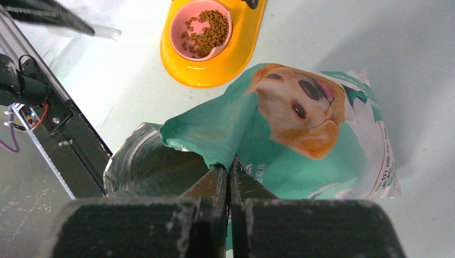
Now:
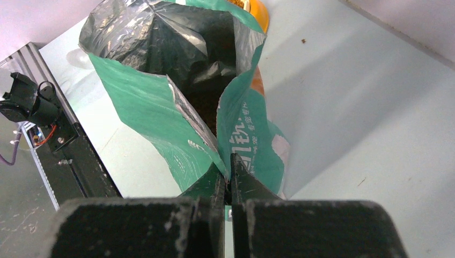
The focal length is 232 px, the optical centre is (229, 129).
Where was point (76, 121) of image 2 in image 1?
[68, 98]
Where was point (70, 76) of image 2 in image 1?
[51, 45]
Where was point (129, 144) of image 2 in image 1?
[128, 121]
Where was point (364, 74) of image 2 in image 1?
[384, 32]
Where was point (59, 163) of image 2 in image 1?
[59, 144]
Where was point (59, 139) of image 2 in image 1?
[54, 119]
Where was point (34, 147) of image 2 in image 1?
[30, 128]
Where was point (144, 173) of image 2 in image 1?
hidden
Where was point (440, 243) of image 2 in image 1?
[447, 211]
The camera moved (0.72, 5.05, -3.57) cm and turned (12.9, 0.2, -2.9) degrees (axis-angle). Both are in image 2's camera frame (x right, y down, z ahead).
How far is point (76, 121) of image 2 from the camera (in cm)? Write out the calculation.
Same point in image 1: (68, 98)
Lens distortion: small
Corrected for the turn = (68, 98) rotated by (-12.9, -0.2, 2.9) degrees = (69, 142)
Shift in y = 142 - 121 = 21 px
Pixels from centre = 142 - 129 = 13 px
Depth = (focal length × move down - pixels from centre × move ahead) / shift = (232 × 5.05 - 13 × (-3.57)) / 21 = (1171.6 - (-46.41)) / 21 = 1218.01 / 21 = 58.0 cm
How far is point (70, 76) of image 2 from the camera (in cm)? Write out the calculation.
Same point in image 1: (51, 45)
Lens distortion: small
Corrected for the turn = (51, 45) rotated by (-12.9, -0.2, 2.9) degrees = (63, 92)
Shift in y = 92 - 76 = 16 px
Pixels from centre = 92 - 129 = -37 px
Depth = (focal length × move down - pixels from centre × move ahead) / shift = (232 × 5.05 - (-37) × (-3.57)) / 16 = (1171.6 - 132.09) / 16 = 1039.51 / 16 = 65.0 cm
